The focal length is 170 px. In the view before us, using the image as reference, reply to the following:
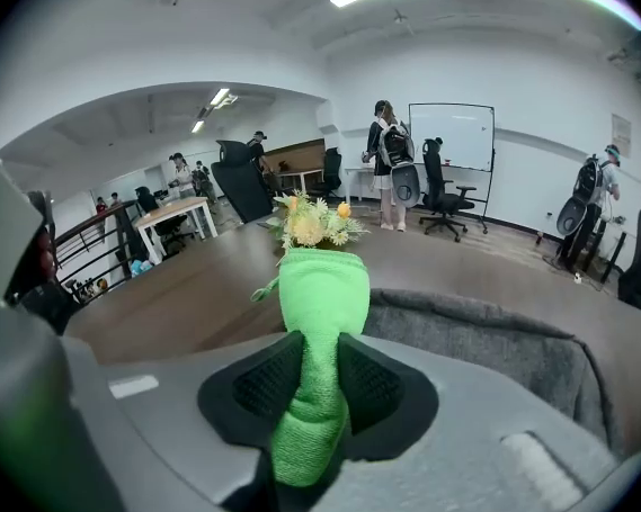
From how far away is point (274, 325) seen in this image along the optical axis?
0.201 metres

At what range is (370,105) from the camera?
2.269m

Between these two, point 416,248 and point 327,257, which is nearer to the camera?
point 327,257

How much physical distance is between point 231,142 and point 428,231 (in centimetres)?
230.2

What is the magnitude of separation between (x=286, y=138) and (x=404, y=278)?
187.44 inches

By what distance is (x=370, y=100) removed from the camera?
7.287ft

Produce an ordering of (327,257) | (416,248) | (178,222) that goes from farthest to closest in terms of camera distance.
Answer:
(178,222)
(416,248)
(327,257)

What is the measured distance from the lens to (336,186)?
3235 millimetres

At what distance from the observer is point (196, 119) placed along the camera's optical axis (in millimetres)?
3605

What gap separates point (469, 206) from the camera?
1.531 meters

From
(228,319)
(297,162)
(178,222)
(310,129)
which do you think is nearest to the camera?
(228,319)

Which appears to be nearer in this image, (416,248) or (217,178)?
(416,248)

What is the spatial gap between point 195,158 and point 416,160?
253.99 inches

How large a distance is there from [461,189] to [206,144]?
7.232m

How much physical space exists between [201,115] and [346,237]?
594.0 cm

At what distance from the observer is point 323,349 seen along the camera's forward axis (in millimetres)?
97

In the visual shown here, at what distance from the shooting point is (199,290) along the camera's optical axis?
268mm

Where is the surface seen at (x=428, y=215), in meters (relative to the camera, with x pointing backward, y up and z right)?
(-2.400, 0.637, 1.723)

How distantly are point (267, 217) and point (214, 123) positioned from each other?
710.2 cm

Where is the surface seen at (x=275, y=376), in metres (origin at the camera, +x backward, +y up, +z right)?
(-0.078, -0.064, -0.024)

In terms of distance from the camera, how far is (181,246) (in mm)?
2476

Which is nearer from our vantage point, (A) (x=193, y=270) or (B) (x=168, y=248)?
(A) (x=193, y=270)

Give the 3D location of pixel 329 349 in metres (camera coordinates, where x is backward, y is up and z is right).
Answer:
(-0.098, -0.058, 0.005)
